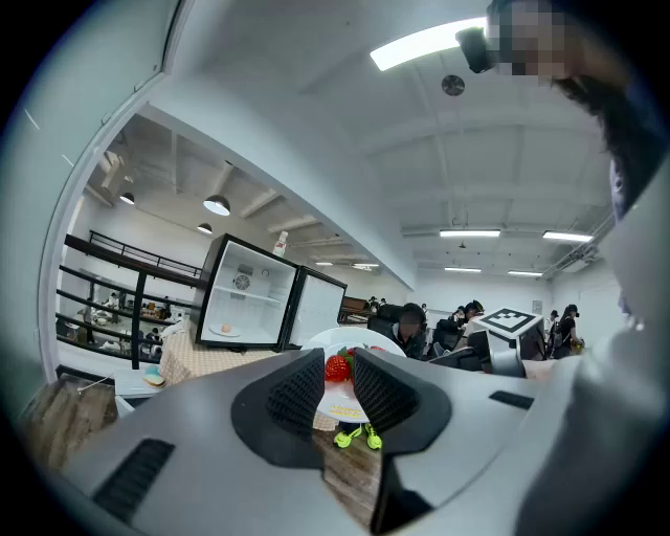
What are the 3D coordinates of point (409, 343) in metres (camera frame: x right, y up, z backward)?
(0.603, -0.613, -1.164)

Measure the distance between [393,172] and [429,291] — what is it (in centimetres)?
504.9

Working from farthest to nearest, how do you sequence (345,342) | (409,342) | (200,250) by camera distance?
(200,250)
(409,342)
(345,342)

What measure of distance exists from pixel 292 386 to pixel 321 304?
89.5cm

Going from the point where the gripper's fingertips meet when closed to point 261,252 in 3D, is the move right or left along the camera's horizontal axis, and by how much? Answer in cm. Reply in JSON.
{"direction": "left", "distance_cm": 35.8}

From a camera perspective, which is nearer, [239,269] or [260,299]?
[239,269]

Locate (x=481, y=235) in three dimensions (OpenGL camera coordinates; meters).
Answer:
(2.796, 0.672, -2.394)

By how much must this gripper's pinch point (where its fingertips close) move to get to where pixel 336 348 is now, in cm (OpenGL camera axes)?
(-0.8, -6.7, -11.7)

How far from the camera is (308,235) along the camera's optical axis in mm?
5849

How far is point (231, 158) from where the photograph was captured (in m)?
1.223

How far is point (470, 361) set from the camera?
12.0 centimetres

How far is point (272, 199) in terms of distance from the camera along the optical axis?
169.38 inches

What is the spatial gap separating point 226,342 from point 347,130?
3185mm

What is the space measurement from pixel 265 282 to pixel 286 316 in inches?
10.80

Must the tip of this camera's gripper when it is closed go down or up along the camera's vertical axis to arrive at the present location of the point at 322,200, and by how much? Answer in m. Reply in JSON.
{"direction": "up", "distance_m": 1.013}

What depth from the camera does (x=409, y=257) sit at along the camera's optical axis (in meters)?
5.331

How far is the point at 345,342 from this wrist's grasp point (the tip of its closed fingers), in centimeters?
14.1

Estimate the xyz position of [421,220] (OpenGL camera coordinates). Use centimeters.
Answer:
(233.3, 135.9, -394.3)

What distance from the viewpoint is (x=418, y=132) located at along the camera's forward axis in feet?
6.144

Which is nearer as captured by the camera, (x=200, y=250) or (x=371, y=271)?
(x=200, y=250)

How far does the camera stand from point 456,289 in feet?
17.632

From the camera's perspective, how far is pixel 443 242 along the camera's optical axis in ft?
14.219

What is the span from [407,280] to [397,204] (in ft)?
8.997

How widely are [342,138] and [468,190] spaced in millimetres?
2718

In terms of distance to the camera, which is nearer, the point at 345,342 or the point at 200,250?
the point at 345,342

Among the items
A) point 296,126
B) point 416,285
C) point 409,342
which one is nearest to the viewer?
point 409,342

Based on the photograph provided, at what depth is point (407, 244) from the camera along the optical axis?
5.054m
